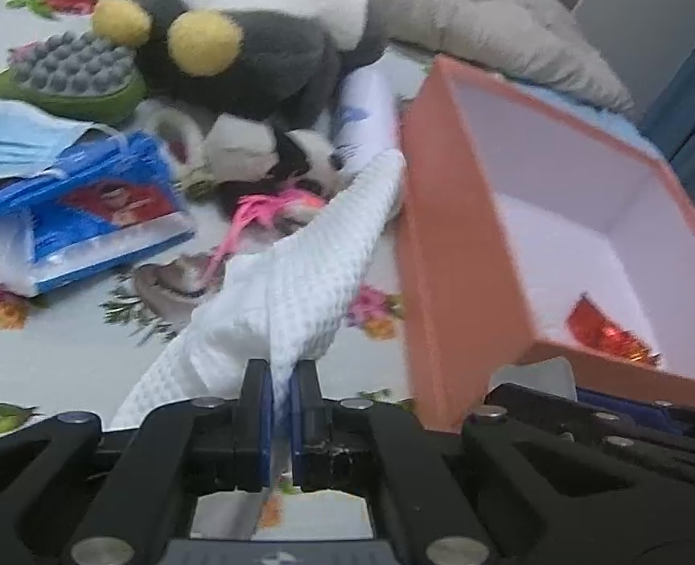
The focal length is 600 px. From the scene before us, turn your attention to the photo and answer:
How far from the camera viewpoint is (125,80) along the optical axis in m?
0.432

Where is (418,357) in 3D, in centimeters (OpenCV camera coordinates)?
(4.9, 5.1, 40.7)

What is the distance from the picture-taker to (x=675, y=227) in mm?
577

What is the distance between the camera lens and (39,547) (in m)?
0.064

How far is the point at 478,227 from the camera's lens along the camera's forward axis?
380mm

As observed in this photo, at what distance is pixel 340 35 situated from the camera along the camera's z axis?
55.4 cm

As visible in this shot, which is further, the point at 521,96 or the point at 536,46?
the point at 536,46

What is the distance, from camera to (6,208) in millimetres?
296

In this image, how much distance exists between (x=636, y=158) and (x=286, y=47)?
1.340ft

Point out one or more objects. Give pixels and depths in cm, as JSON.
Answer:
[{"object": "orange box", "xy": [453, 245], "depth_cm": 40.9}, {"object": "white waffle-weave cloth", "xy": [316, 261], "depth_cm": 16.7}, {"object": "blue tissue pack", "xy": [91, 220], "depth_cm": 34.7}, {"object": "green massage brush", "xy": [75, 84], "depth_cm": 39.8}]

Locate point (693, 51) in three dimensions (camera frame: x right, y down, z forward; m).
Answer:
(1.509, -0.934, 2.128)

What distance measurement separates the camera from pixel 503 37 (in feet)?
2.824

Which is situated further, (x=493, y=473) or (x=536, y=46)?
(x=536, y=46)

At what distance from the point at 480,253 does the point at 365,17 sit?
32.3cm

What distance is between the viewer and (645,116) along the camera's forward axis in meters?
2.376

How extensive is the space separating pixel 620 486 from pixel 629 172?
63.1 centimetres

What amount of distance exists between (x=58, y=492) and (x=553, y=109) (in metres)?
0.589

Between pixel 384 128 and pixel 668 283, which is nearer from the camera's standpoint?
pixel 384 128
